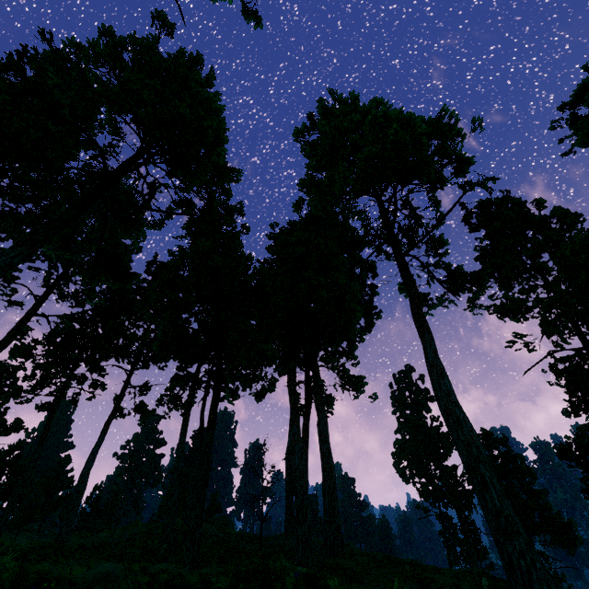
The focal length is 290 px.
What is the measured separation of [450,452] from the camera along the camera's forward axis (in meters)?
52.5

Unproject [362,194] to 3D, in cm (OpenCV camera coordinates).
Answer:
(545, -804, 2372)

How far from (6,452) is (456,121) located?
5398 cm

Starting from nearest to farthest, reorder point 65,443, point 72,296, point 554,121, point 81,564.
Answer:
point 81,564
point 554,121
point 72,296
point 65,443

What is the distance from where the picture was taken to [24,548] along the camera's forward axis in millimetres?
18469

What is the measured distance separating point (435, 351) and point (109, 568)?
53.8 feet

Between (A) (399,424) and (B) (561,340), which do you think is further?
(A) (399,424)

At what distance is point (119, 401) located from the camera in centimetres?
2986

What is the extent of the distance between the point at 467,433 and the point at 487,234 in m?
25.8

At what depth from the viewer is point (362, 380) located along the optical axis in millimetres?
18516

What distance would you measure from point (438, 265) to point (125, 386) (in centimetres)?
3270

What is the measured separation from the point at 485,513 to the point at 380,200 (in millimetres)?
21408

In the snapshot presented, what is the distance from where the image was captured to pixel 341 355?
18.1 metres

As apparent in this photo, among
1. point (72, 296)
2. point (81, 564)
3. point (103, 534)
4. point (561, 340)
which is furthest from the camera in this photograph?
point (72, 296)

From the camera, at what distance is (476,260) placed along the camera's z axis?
29.2 metres

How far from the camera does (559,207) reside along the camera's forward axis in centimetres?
2731

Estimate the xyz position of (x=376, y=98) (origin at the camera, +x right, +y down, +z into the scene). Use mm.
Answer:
(7705, -18293, 27547)

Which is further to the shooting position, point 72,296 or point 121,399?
point 72,296

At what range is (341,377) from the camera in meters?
20.5

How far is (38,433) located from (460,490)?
337 feet

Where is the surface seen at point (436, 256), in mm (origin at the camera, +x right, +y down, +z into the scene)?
(10727, -2881, 22219)

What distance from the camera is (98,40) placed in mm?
11570

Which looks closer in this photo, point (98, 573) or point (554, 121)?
point (98, 573)
